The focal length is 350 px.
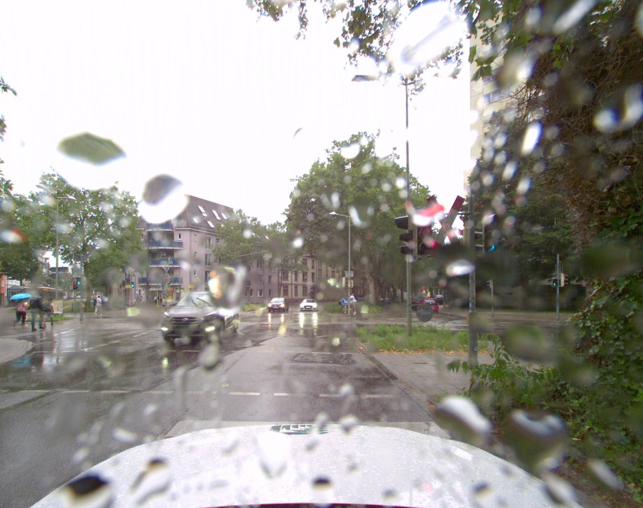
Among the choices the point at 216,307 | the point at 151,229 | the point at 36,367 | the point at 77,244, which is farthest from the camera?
the point at 151,229

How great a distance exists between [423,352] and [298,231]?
2947cm

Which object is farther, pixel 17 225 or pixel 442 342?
pixel 17 225

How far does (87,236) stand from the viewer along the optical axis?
127 ft

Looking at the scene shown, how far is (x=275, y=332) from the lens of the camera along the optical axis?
515 inches

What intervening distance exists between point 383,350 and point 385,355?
67 cm

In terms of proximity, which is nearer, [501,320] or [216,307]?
[501,320]

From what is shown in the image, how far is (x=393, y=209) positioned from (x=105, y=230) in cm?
3499

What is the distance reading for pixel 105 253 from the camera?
32285 mm

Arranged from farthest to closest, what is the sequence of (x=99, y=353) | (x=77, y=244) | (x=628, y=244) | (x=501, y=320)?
(x=77, y=244)
(x=628, y=244)
(x=99, y=353)
(x=501, y=320)

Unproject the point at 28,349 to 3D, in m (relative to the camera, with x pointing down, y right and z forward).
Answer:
(2.78, -8.74, 9.38)

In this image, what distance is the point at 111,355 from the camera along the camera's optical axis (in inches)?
324

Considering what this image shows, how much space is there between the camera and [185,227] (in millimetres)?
52495

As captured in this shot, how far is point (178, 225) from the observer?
172 ft

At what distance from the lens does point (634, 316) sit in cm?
2440

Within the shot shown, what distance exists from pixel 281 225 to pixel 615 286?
4767cm

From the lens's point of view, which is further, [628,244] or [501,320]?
[628,244]

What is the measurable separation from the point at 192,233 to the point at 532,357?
54002 mm

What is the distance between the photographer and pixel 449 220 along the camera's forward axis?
24.3 feet

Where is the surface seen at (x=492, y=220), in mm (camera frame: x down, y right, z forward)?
(-621, 3323, 7234)

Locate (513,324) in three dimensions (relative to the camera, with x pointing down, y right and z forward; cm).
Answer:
(137, 366, 688)

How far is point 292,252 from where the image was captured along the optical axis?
6347cm

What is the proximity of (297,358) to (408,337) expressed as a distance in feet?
11.7
